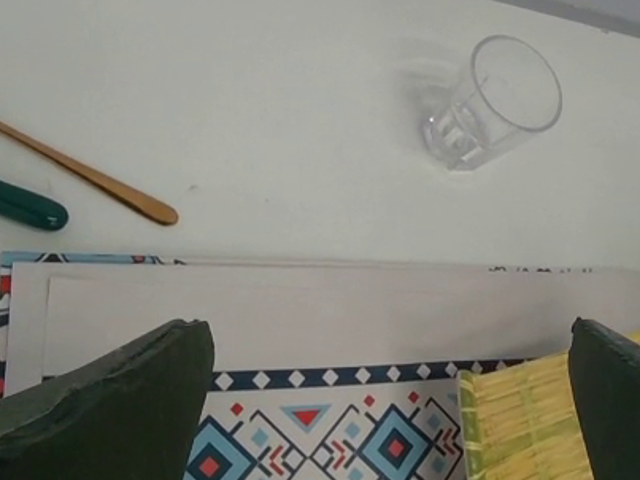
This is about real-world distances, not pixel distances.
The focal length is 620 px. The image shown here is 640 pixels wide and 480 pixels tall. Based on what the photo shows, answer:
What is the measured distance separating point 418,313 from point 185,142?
0.161 metres

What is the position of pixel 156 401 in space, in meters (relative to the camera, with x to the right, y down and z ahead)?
(-0.031, 0.031, 0.121)

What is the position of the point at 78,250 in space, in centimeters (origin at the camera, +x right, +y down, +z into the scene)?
(-11.4, 0.5, 30.9)

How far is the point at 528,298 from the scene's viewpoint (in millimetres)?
388

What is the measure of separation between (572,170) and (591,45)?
0.436ft

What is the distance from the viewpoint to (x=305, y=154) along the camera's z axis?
37.0 centimetres

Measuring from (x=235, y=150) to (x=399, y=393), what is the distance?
0.162 meters

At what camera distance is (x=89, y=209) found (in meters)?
0.317

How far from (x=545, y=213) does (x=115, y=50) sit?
288 millimetres

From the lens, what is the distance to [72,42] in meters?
0.346

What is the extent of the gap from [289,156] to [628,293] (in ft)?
0.841

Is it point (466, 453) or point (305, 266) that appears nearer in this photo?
point (466, 453)

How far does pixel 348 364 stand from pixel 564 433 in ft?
0.390

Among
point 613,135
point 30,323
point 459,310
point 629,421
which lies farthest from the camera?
point 613,135

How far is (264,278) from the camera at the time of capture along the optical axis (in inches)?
13.12

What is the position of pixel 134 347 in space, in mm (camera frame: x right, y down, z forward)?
(-36, 21, 124)

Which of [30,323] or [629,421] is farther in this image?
[30,323]

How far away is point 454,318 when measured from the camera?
36.5cm

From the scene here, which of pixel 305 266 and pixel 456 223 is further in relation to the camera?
pixel 456 223

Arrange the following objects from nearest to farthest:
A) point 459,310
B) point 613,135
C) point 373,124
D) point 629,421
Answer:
point 629,421, point 459,310, point 373,124, point 613,135

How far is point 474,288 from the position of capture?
0.377 m

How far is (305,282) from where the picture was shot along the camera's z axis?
341mm

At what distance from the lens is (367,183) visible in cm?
37.8
